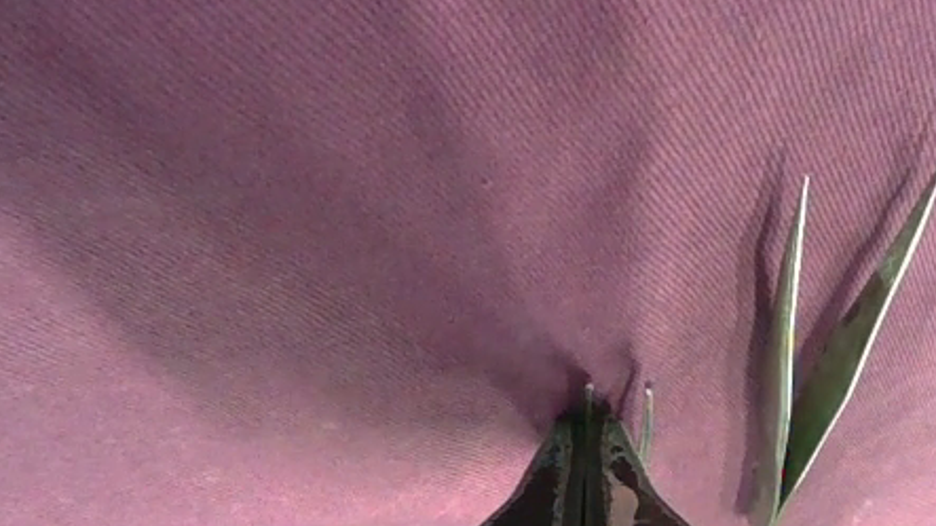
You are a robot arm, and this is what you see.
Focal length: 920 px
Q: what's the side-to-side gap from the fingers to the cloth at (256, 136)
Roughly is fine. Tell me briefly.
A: From here, 3 cm left.
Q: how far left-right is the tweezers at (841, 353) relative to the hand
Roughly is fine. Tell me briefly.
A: My estimate is 4 cm right.
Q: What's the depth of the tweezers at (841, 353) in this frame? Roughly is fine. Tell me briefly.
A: It's about 14 cm away.
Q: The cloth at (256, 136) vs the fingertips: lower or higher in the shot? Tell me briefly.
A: In the shot, the cloth at (256, 136) appears higher than the fingertips.
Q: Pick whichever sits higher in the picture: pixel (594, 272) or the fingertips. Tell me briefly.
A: In the picture, pixel (594, 272) appears higher than the fingertips.
